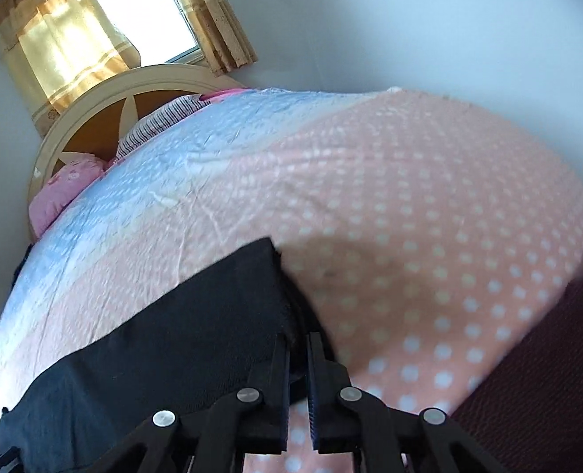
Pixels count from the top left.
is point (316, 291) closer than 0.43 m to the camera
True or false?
True
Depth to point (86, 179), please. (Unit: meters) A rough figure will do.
Estimated at 1.20 m.
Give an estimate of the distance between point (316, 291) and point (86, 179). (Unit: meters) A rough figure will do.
I'd say 1.60 m.
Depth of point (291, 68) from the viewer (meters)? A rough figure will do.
1.85 m.
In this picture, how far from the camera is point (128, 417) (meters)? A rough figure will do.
Somewhere near 0.14 m.
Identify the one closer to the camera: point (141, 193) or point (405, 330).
The nearer one is point (405, 330).
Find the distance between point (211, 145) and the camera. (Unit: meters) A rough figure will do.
It's roughly 0.62 m from the lens.
